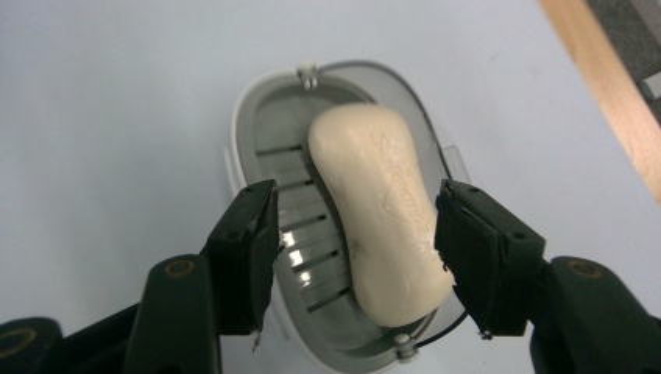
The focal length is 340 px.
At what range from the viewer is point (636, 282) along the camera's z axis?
0.208 m

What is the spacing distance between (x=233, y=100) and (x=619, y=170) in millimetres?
249

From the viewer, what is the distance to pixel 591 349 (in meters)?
0.048

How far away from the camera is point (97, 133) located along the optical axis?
177 mm

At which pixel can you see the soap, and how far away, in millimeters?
(382, 214), 142 millimeters

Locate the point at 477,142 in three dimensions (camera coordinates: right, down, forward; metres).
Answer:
(0.091, -0.027, 0.208)

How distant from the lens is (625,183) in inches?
8.63

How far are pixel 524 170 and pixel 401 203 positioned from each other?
4.60 inches

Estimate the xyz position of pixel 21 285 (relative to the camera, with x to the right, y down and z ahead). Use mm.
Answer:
(-147, 47, 161)

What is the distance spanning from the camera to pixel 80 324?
161 mm

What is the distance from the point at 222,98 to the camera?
19.0cm

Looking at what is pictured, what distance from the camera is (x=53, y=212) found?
0.168 meters

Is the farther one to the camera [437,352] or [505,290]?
[437,352]

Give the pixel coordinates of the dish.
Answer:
(258, 123)

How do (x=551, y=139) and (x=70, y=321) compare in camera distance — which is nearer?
(x=70, y=321)

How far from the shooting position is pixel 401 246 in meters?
0.135

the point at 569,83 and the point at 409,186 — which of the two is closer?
the point at 409,186

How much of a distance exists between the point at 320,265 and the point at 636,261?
0.676 ft

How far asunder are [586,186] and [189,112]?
9.68 inches
